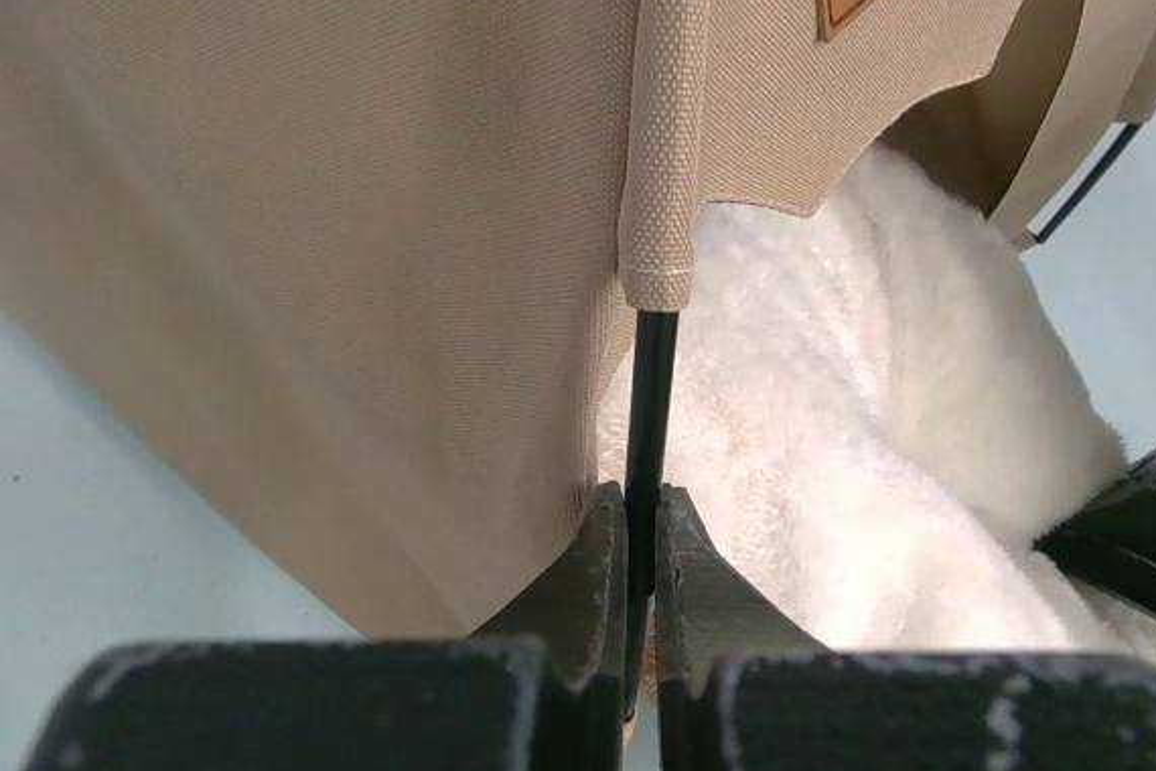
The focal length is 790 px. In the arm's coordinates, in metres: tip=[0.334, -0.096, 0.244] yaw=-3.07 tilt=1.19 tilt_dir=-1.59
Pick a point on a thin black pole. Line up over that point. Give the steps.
Thin black pole: pixel (649, 394)
Where the gripper would land: (646, 504)
Gap right in the picture ≈ -0.006 m
Gap up in the picture ≈ 0.010 m
Picture right, in the arm's axes = (cos(yaw), sin(yaw)) = (cos(-3.07), sin(-3.07)) = (-0.997, -0.072)
Picture up, in the arm's axes = (-sin(yaw), cos(yaw)) = (0.072, -0.997)
Move = gap right × picture right + gap up × picture up = -0.006 × (-0.997, -0.072) + 0.010 × (0.072, -0.997) = (0.007, -0.010) m
New position = tip + move = (0.334, -0.096) + (0.007, -0.010) = (0.341, -0.106) m
Length of the move = √(0.007² + (-0.010)²) = 0.012 m
Already lined up (within 0.02 m)? 0.012 < 0.02, so yes
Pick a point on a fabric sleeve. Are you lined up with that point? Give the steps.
Fabric sleeve: pixel (666, 120)
Where the gripper would land: (646, 504)
Gap right in the picture ≈ -0.009 m (measured parallel to the ground, though from here the point appears right of the landing spot)
Gap up in the picture ≈ 0.041 m
Picture right, in the arm's axes = (cos(yaw), sin(yaw)) = (cos(-3.07), sin(-3.07)) = (-0.997, -0.072)
Picture up, in the arm's axes = (-sin(yaw), cos(yaw)) = (0.072, -0.997)
Move = gap right × picture right + gap up × picture up = -0.009 × (-0.997, -0.072) + 0.041 × (0.072, -0.997) = (0.012, -0.040) m
New position = tip + move = (0.334, -0.096) + (0.012, -0.040) = (0.346, -0.136) m
Length of the move = √(0.012² + (-0.040)²) = 0.042 m
Lined up (within 0.02 m)? 0.042 ≥ 0.02, so no
